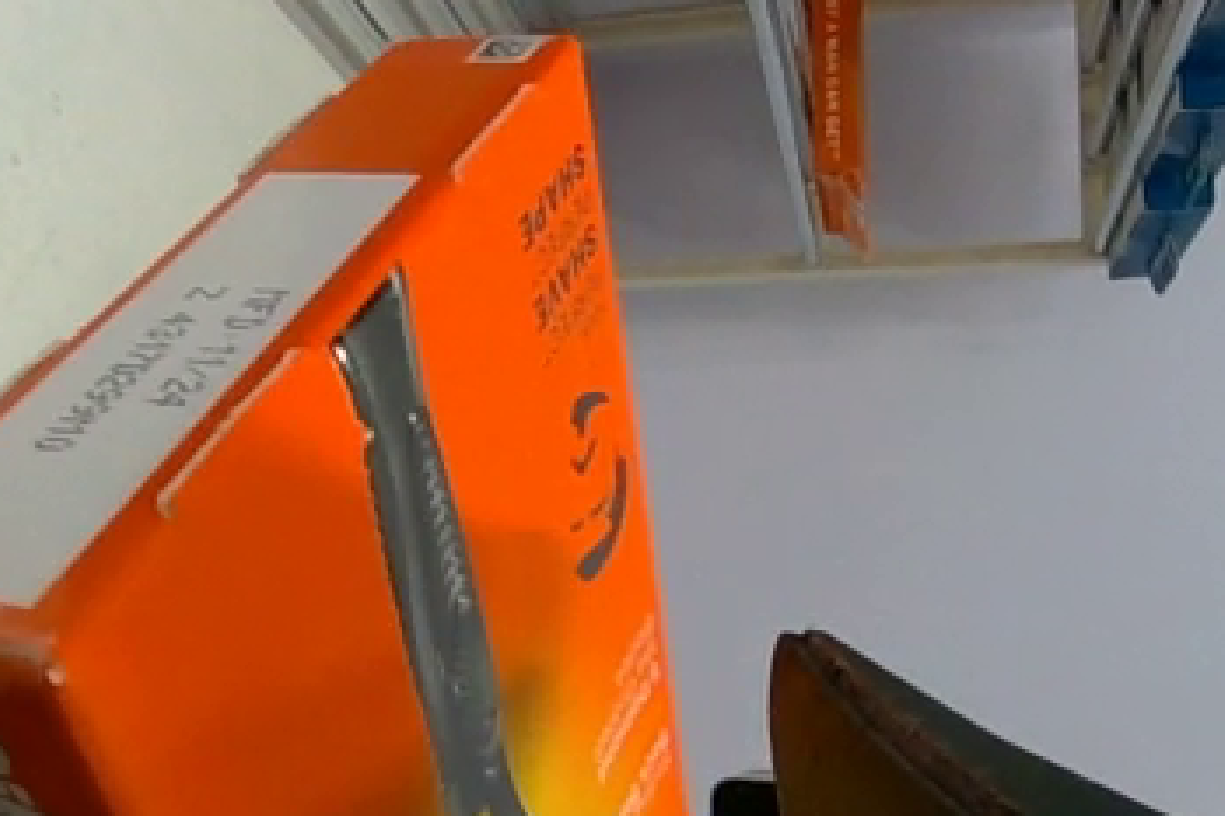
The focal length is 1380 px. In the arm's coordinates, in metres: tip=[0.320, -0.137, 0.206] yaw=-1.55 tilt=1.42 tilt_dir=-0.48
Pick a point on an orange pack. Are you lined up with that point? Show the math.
Orange pack: pixel (243, 653)
Going straight down, the gripper lands at: (405, 650)
Error right in the picture ≈ -0.051 m
Error up in the picture ≈ -0.003 m
Picture right, in the arm's axes = (cos(yaw), sin(yaw)) = (cos(-1.55), sin(-1.55)) = (0.021, -1.000)
Picture up, in the arm's axes = (-sin(yaw), cos(yaw)) = (1.000, 0.021)
Move = error right × picture right + error up × picture up = -0.051 × (0.021, -1.000) + (-0.003) × (1.000, 0.021) = (-0.004, 0.051) m
Target = tip + move = (0.320, -0.137) + (-0.004, 0.051) = (0.316, -0.086) m
Distance to move = √((-0.004)² + 0.051²) = 0.051 m
Lined up (within 0.02 m)? 0.051 ≥ 0.02, so no
